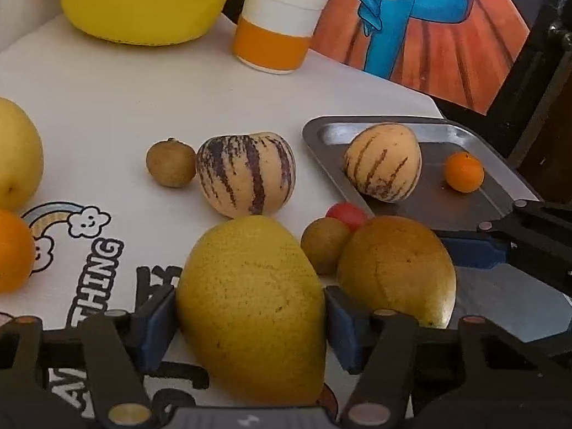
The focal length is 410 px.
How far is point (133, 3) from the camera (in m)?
0.308
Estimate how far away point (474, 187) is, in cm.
28.8
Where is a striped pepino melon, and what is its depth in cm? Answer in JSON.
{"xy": [244, 173], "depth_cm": 19.0}
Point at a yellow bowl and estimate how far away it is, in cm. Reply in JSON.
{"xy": [152, 1], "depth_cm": 31.0}
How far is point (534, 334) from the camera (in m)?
0.199
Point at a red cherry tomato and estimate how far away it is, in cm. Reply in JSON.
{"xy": [348, 213], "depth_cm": 21.8}
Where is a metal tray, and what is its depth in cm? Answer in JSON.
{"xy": [434, 203], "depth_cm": 27.9}
